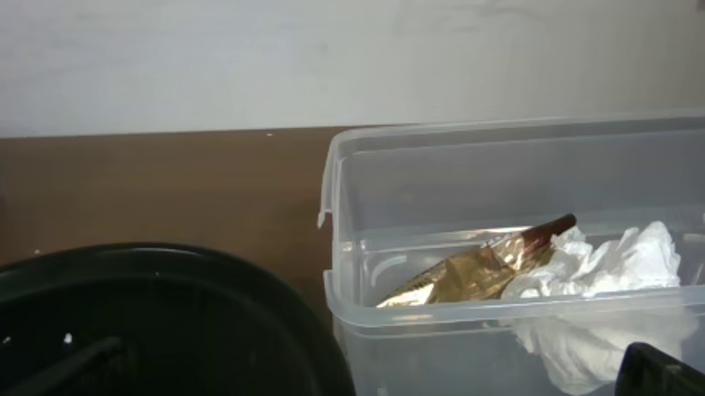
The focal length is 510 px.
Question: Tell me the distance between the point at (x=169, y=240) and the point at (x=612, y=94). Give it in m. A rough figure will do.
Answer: 0.51 m

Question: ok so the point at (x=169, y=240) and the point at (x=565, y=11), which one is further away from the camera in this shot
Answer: the point at (x=565, y=11)

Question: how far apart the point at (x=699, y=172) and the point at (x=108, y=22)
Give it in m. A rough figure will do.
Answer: 0.61 m

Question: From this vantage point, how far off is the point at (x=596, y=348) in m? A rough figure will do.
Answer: 0.25 m

